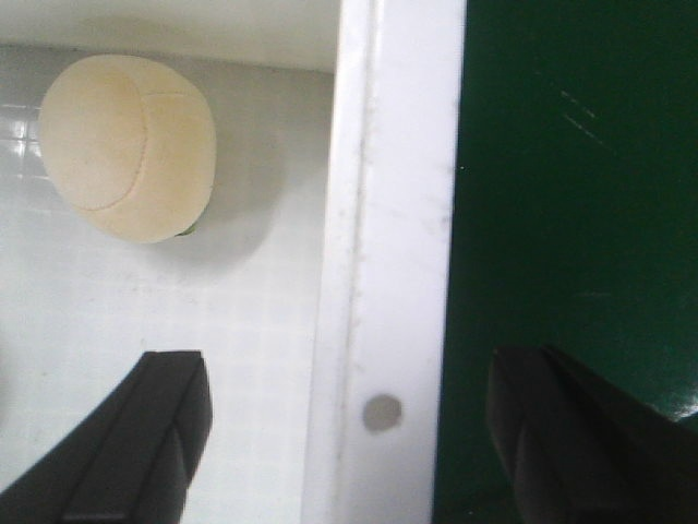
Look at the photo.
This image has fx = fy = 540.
Q: Now find how far the surface at column 630, row 130 is from the surface at column 482, row 316. Reply in plain English.
A: About 0.112 m apart.
Q: Is the surface at column 104, row 311 in excess of 0.6 m from the lens? Write 1 for yes and 0 for no.
A: 0
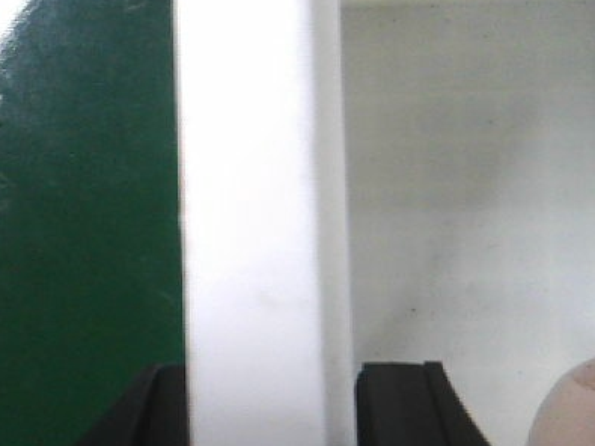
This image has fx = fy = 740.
Q: Now find how far the surface at column 243, row 205 is from the surface at column 404, row 308. Reply in plain English.
A: About 0.218 m apart.
Q: Is the surface at column 244, row 243 in excess of 0.2 m from the lens? Write 1 for yes and 0 for no.
A: 0
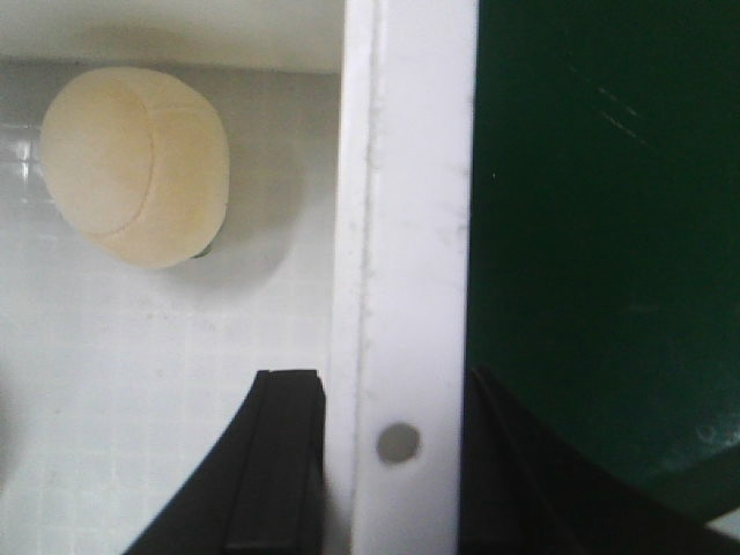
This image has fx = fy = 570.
Q: Now find how far the surface at column 357, row 156 is from the surface at column 648, row 63. Reply in plain English.
A: About 0.224 m apart.
Q: Is the surface at column 494, row 473 in excess of 0.21 m from the lens? Write 1 for yes and 0 for no.
A: 0
